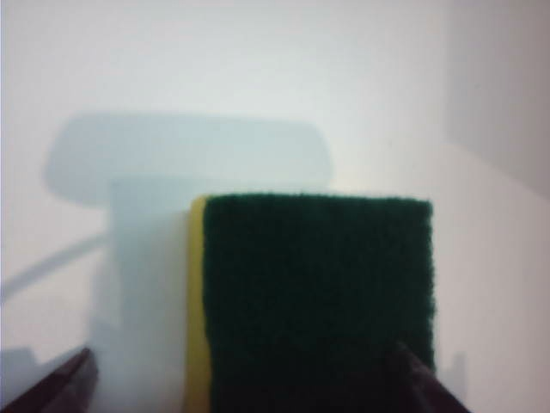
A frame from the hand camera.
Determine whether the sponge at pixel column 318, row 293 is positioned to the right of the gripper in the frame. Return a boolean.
True
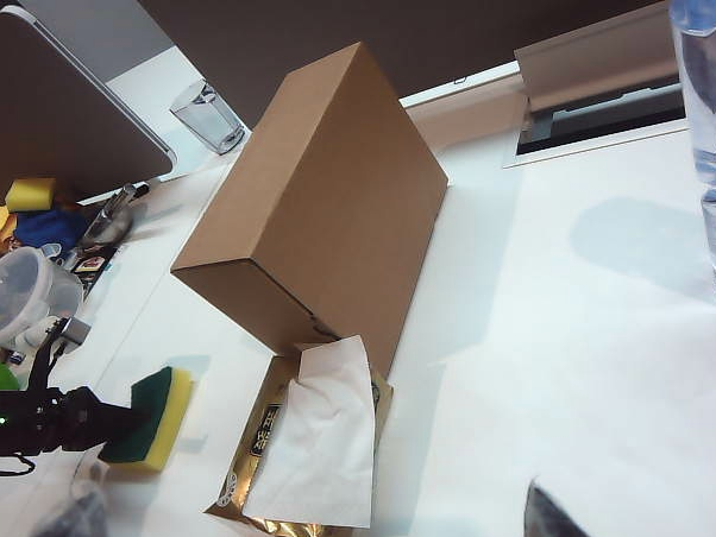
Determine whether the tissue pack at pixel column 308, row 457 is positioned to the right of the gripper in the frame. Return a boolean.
False
